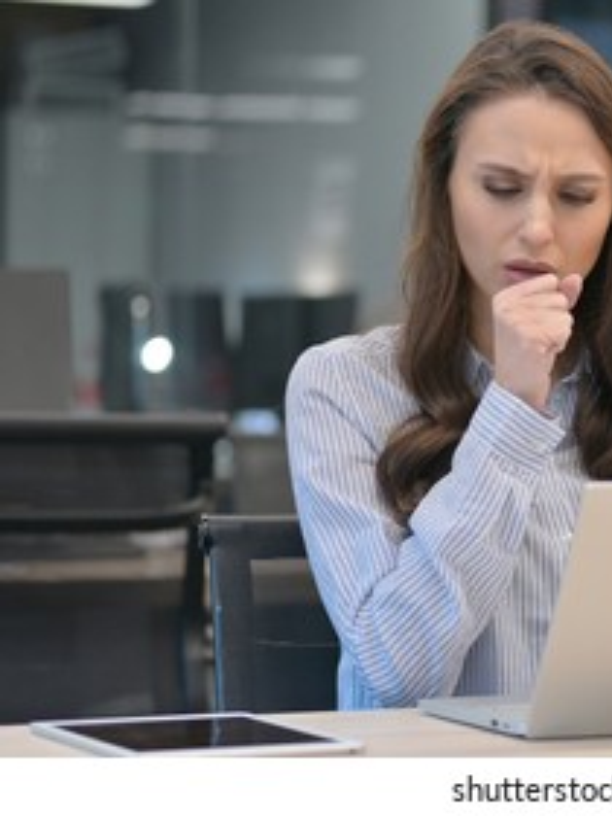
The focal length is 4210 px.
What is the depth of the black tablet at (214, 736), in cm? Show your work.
Opposite edges: (39, 736), (332, 736)
Real size ~ 21.0 cm
Size in the image = 332 - 39 = 293 px
Distance = focal length * real size / size in the image = 4210 * 21.0 / 293 = 301.7 cm
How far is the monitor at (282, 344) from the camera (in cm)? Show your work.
Opposite edges: (241, 328), (356, 328)
Real size ~ 26.9 cm
Size in the image = 356 - 241 = 115 px
Distance = focal length * real size / size in the image = 4210 * 26.9 / 115 = 984.8 cm
